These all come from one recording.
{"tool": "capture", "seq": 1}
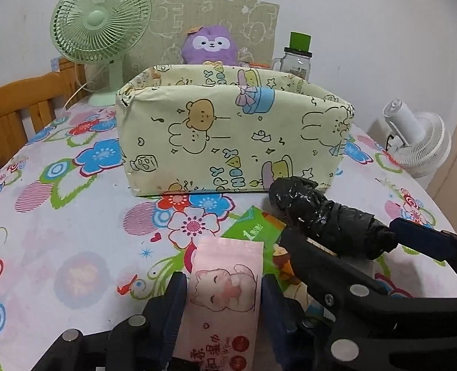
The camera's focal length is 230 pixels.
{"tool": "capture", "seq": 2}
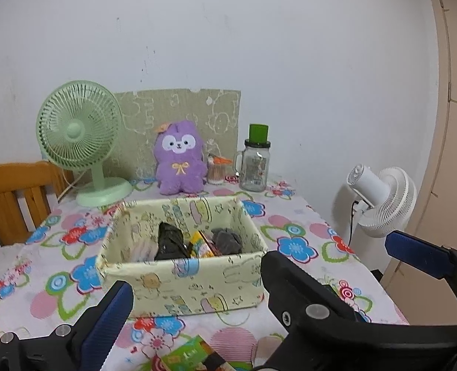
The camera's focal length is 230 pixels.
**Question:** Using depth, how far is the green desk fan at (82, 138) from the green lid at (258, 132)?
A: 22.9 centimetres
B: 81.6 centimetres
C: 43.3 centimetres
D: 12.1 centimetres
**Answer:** C

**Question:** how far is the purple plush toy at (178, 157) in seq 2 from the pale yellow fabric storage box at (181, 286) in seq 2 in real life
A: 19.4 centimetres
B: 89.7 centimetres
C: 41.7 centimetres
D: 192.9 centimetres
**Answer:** C

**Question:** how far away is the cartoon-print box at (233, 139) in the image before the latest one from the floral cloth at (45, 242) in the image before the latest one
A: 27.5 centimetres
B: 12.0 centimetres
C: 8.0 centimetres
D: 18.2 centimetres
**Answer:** D

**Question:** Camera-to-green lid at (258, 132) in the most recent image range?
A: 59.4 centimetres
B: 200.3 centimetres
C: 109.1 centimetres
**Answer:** A

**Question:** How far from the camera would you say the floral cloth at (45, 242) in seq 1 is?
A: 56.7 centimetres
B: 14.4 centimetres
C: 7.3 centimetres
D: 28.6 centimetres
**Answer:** B

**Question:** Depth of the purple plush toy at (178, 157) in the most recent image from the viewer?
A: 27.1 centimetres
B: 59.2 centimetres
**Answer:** B

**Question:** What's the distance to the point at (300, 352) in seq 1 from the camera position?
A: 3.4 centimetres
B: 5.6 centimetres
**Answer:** B

